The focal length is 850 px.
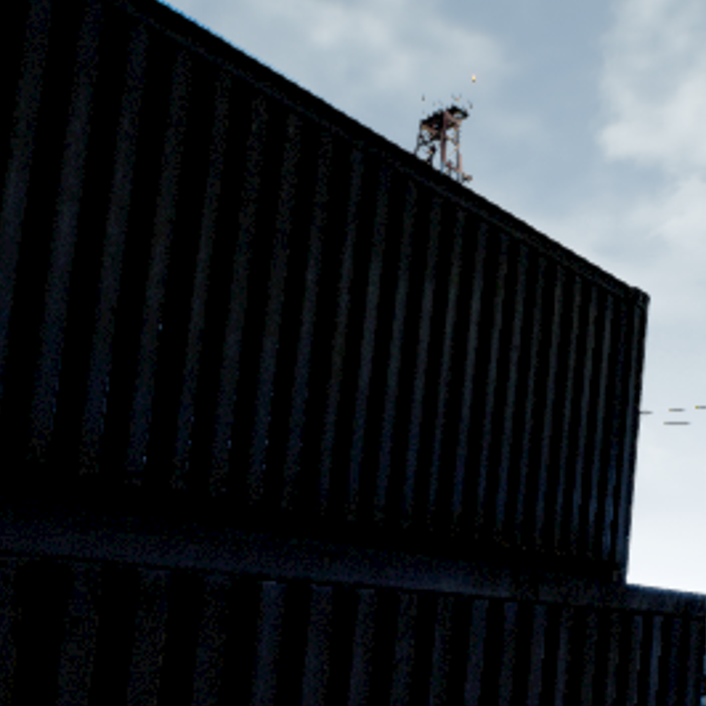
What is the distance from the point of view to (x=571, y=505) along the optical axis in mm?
7995

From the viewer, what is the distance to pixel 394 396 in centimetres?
636

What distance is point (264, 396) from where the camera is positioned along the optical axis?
17.9ft

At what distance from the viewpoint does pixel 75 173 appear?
185 inches

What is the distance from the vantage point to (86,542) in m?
2.88
